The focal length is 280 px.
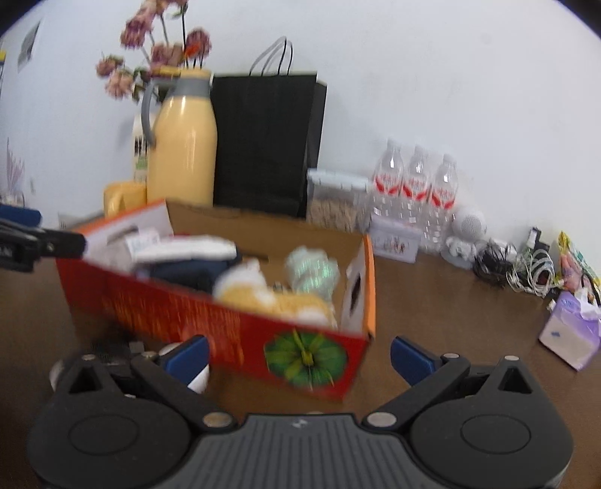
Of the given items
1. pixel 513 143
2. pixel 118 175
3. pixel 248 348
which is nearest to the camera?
pixel 248 348

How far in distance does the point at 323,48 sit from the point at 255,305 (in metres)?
0.619

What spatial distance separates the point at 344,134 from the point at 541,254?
1.779ft

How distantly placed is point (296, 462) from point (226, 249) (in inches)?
10.35

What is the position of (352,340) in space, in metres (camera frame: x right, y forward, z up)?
(0.033, 0.174, -0.044)

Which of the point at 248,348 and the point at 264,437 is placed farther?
the point at 248,348

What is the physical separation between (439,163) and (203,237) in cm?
50.1

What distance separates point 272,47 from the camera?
518mm

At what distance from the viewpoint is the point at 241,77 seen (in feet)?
1.589

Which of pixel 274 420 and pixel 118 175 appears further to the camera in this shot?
pixel 118 175

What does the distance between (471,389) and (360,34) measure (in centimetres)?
70.3

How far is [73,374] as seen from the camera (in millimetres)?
61

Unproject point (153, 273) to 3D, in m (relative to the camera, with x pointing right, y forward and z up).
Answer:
(-0.143, 0.246, -0.002)

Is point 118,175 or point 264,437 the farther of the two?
point 118,175

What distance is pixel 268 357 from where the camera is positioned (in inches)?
7.69

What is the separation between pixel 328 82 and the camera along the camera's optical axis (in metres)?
0.531

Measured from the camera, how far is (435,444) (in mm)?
45

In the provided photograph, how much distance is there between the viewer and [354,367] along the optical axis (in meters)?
0.184

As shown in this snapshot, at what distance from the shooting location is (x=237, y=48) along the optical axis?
1.756ft

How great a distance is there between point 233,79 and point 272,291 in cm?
52.0

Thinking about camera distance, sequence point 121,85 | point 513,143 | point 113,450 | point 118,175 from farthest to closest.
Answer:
point 118,175 > point 513,143 > point 121,85 > point 113,450

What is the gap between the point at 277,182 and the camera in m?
0.542

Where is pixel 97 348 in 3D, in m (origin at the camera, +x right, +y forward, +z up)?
(-0.176, 0.189, -0.067)
